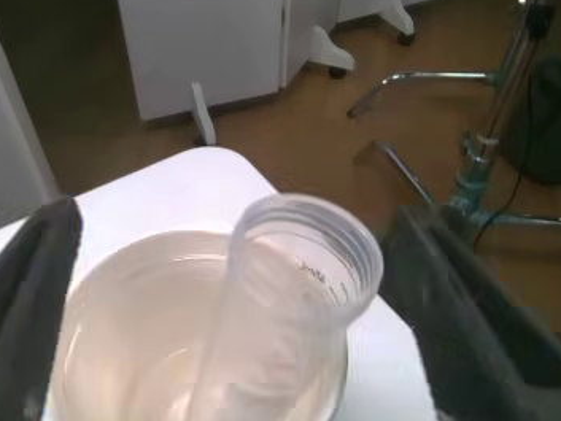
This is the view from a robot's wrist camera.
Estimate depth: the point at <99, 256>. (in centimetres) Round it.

Around 25 cm.

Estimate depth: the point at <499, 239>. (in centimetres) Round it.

Around 116 cm.

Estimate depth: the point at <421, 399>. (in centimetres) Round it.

Around 21 cm.

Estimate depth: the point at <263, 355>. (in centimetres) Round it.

Around 13 cm.

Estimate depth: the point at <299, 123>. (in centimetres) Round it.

Around 142 cm.

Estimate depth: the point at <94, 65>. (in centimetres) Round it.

Around 159 cm.

